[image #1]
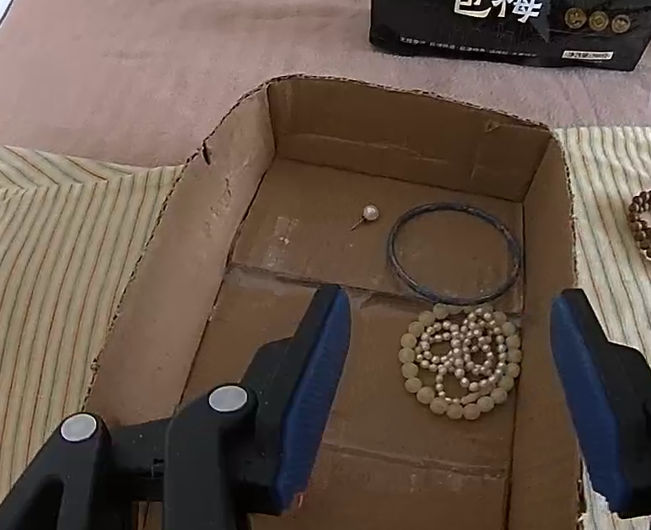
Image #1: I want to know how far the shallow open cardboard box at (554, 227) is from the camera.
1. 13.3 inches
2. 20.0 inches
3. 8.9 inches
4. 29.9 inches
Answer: 3. 8.9 inches
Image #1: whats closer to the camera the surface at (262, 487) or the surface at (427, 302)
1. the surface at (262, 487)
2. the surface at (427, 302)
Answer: 1. the surface at (262, 487)
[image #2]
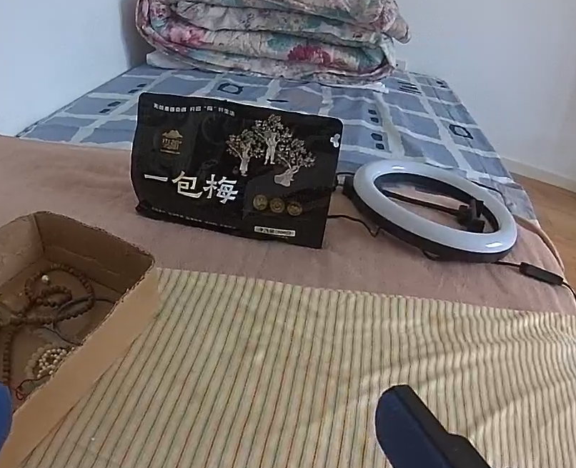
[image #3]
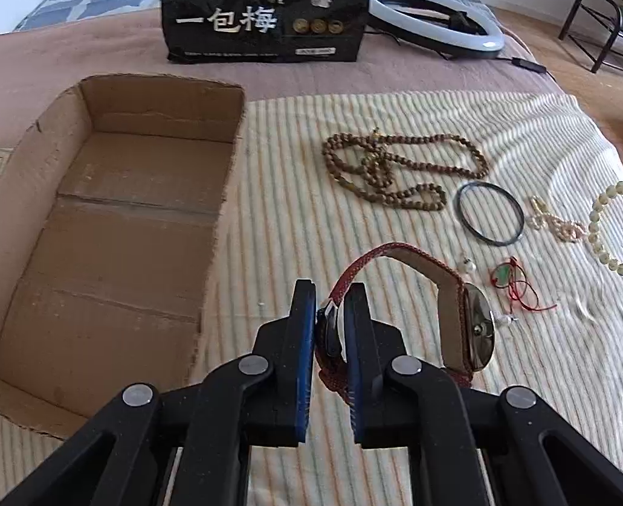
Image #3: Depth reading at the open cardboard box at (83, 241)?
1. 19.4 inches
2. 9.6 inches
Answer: 2. 9.6 inches
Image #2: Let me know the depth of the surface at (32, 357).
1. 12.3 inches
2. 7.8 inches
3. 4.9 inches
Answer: 1. 12.3 inches
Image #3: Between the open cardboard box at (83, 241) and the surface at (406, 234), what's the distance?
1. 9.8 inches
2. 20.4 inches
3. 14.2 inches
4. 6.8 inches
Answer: 1. 9.8 inches
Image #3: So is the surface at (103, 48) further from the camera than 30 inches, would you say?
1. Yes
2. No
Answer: 2. No
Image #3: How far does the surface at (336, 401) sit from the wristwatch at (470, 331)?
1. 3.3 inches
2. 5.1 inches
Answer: 2. 5.1 inches
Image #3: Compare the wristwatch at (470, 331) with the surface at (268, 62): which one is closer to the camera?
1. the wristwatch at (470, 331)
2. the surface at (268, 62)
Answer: 1. the wristwatch at (470, 331)
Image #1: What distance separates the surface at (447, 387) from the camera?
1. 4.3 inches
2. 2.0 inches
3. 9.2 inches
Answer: 3. 9.2 inches
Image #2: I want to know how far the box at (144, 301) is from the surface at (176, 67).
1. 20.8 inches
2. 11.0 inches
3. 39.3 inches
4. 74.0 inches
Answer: 3. 39.3 inches
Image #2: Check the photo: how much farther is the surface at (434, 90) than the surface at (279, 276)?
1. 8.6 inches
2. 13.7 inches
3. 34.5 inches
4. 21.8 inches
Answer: 3. 34.5 inches
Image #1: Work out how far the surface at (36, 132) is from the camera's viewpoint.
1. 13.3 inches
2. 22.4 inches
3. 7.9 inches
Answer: 1. 13.3 inches
